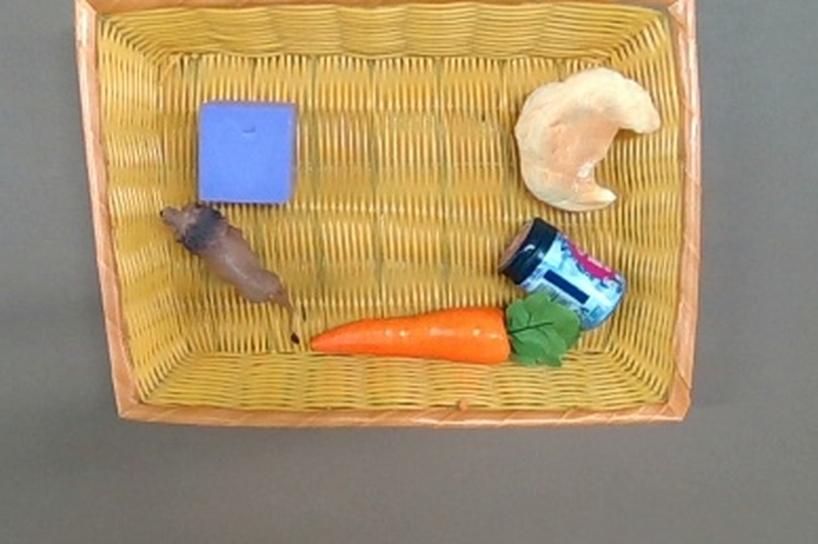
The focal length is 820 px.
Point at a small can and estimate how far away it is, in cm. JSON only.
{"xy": [542, 260], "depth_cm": 55.3}
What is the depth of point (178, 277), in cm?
59.0
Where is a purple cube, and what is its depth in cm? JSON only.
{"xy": [247, 140], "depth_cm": 52.9}
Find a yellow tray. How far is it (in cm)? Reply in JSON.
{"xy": [405, 81], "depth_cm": 57.5}
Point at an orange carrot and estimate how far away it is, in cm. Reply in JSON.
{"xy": [462, 334], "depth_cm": 57.6}
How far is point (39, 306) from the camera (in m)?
0.610
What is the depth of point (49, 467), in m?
0.628
